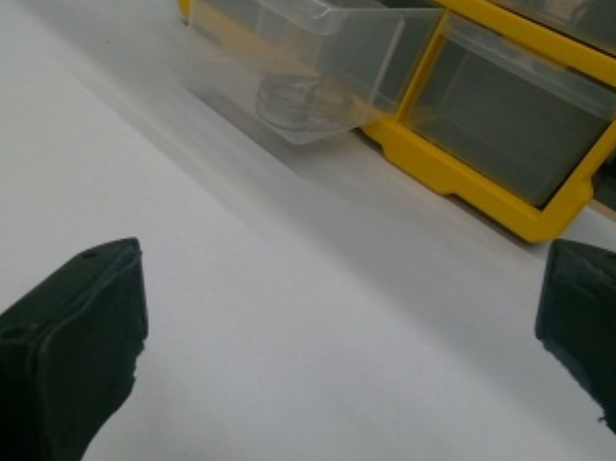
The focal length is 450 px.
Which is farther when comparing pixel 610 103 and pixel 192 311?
pixel 610 103

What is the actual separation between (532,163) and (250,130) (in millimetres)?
184

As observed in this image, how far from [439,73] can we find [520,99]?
56mm

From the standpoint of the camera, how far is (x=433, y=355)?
19.6 centimetres

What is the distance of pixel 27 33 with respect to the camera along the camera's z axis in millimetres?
315

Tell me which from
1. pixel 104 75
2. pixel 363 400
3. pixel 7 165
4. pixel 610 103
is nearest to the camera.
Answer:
pixel 363 400

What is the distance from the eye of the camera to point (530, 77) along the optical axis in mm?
263

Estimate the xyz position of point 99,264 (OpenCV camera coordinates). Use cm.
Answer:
(-3.8, 0.6, 8.0)

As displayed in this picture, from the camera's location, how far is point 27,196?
0.640ft

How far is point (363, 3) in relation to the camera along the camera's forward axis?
0.28 metres

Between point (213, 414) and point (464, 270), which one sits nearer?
point (213, 414)

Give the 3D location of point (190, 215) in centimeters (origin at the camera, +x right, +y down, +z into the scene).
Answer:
(-5.7, -0.8, 21.8)

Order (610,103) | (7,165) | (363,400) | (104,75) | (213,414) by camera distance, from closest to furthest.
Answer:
(213,414), (363,400), (7,165), (610,103), (104,75)

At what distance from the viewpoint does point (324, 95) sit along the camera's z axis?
0.823 ft

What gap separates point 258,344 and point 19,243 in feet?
0.34

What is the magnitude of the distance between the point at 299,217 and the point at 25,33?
0.815ft

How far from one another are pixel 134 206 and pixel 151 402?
0.10 m

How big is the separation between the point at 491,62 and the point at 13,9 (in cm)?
35.1

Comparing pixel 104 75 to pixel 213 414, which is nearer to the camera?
pixel 213 414

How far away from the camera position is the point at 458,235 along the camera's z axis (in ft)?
0.93

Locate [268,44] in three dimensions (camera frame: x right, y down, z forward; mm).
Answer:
(-22, -105, 250)

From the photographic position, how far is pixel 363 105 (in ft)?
0.96

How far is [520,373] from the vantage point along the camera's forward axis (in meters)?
0.20
